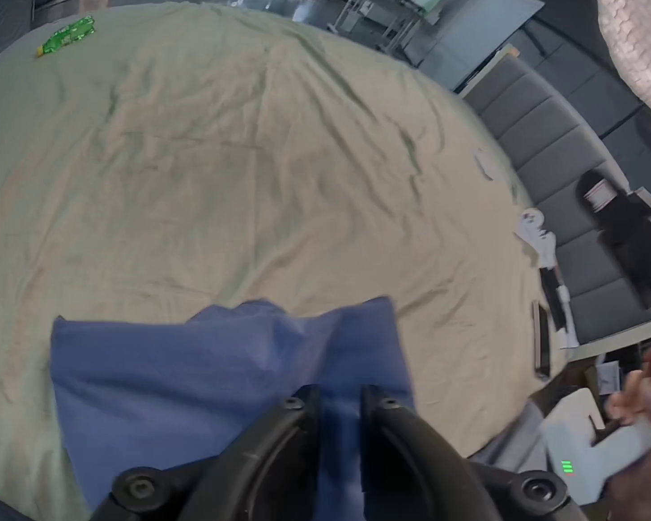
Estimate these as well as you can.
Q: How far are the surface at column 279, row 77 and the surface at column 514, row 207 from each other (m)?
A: About 0.661 m.
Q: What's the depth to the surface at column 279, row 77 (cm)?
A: About 37.1 cm.
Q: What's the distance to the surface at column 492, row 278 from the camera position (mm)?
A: About 367 mm.
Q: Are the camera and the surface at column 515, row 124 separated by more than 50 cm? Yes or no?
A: Yes.
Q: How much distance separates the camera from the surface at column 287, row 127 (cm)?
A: About 31.3 cm.
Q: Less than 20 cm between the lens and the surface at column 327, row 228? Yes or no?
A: No.
